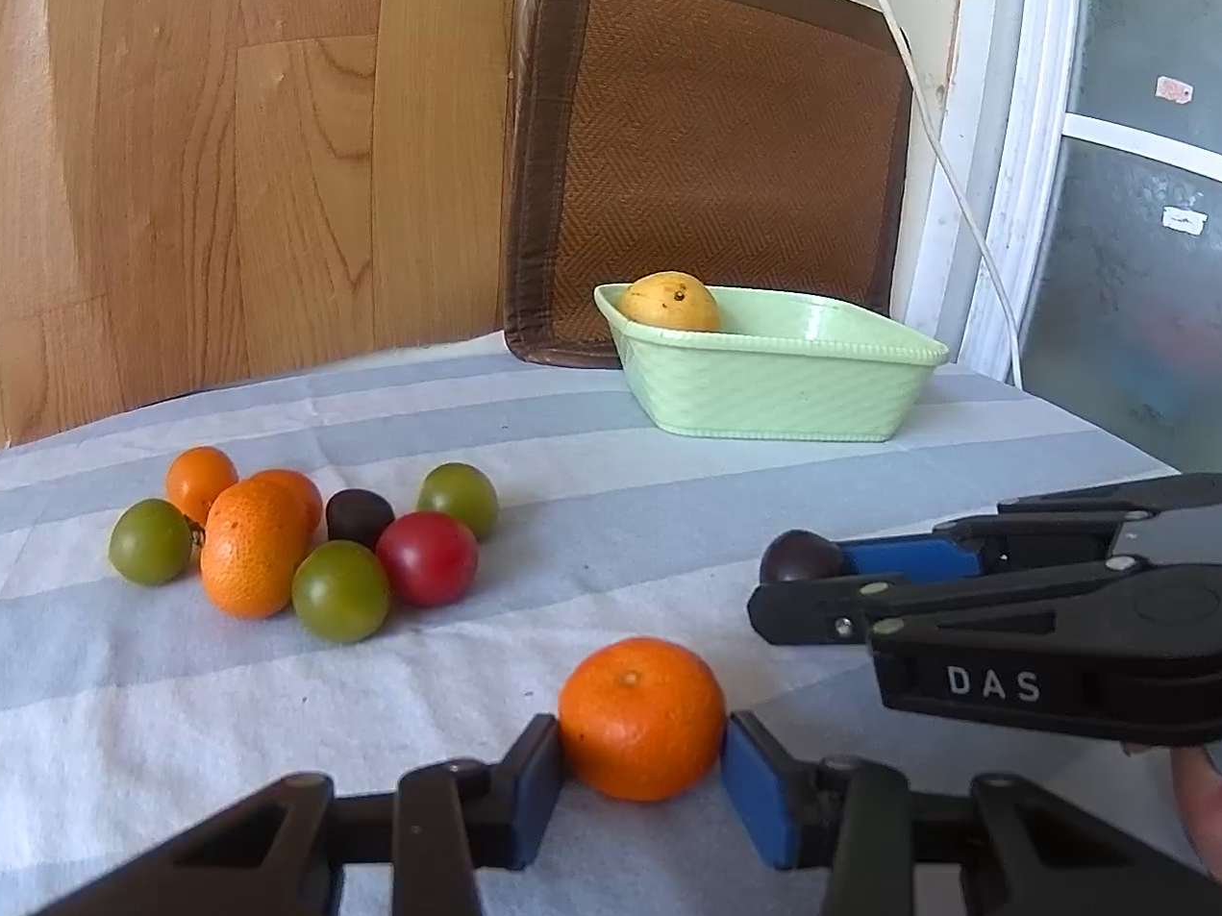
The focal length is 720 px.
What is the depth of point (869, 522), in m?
0.29
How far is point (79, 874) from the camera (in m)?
0.11
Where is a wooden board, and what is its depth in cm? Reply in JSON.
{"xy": [172, 149], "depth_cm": 30.5}
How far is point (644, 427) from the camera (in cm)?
35.3
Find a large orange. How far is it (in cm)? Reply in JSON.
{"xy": [199, 474], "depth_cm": 23.0}
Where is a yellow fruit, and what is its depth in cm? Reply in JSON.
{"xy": [669, 301], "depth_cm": 39.5}
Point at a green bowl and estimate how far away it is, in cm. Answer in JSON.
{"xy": [791, 365], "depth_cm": 32.1}
